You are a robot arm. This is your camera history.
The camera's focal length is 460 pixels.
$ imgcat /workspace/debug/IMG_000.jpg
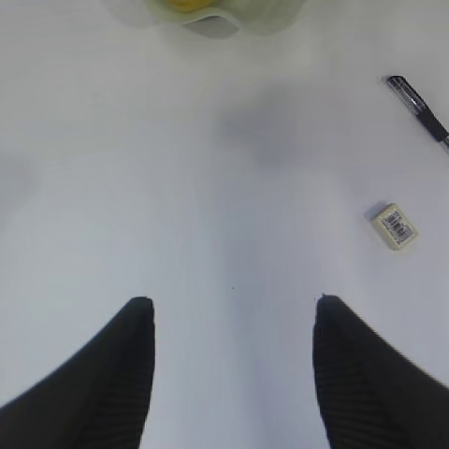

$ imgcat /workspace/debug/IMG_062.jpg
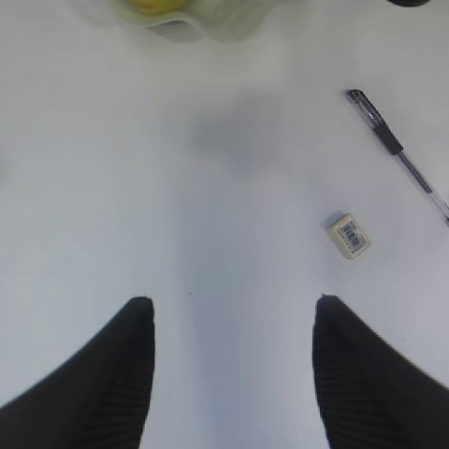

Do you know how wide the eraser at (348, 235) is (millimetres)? 26 mm
